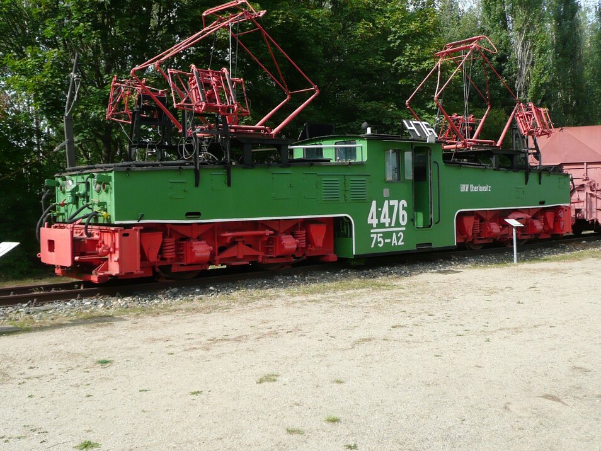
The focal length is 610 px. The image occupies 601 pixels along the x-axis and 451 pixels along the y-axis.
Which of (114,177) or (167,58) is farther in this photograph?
(167,58)

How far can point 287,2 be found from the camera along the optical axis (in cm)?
1940

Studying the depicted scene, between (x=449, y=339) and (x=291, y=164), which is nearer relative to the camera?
(x=449, y=339)

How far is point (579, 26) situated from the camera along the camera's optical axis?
34907 mm

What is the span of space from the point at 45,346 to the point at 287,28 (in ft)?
47.2

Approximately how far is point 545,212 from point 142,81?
37.2 ft

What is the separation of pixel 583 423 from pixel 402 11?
20.6 meters

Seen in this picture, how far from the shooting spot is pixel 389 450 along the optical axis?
4.00m

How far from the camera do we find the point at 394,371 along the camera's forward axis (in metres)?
5.59

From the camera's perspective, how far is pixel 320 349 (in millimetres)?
6375

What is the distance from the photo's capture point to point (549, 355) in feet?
19.7

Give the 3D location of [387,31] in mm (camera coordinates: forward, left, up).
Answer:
(22644, -3240, 7192)

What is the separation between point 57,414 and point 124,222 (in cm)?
497

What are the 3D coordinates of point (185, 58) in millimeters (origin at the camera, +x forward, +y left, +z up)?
(16550, 3106, 4521)

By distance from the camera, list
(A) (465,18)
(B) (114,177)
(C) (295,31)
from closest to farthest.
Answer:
(B) (114,177) < (C) (295,31) < (A) (465,18)

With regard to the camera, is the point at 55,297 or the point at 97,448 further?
the point at 55,297

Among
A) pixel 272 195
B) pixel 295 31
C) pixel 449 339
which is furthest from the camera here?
pixel 295 31

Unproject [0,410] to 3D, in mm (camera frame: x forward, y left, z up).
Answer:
(4813, 2337, -1439)

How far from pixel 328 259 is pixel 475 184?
445cm

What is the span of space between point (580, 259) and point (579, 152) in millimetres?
5822

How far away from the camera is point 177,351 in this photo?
6465 mm

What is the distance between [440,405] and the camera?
475 centimetres

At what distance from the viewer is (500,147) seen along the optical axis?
1613 cm
